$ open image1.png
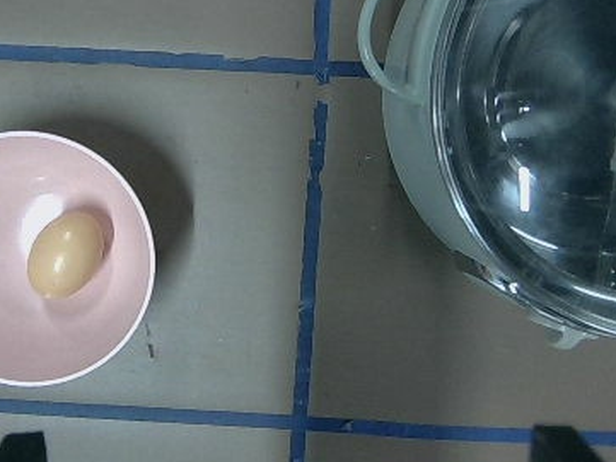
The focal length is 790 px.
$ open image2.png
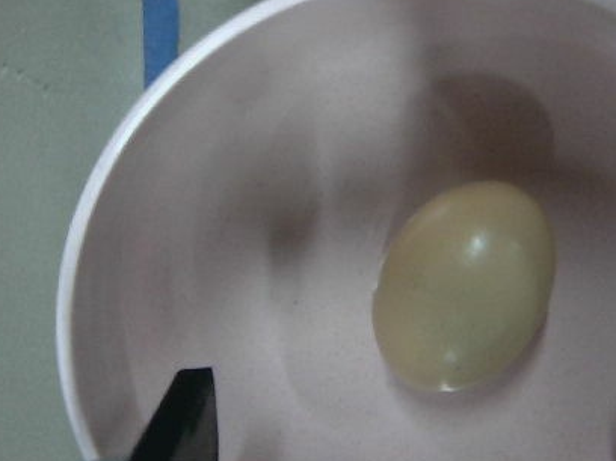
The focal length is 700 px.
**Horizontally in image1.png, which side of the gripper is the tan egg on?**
left

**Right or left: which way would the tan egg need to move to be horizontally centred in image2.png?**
left

